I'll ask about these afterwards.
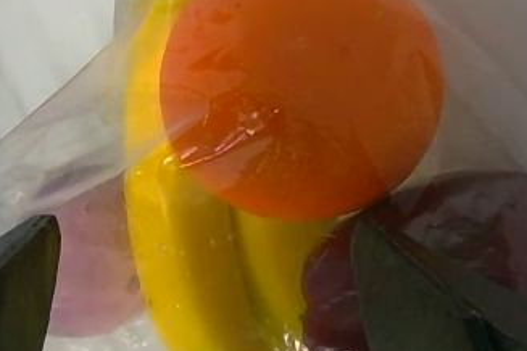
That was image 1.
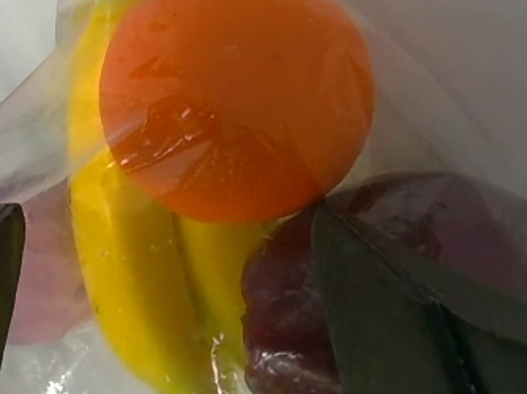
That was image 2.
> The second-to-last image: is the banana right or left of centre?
Left
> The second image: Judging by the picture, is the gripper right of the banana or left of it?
Right
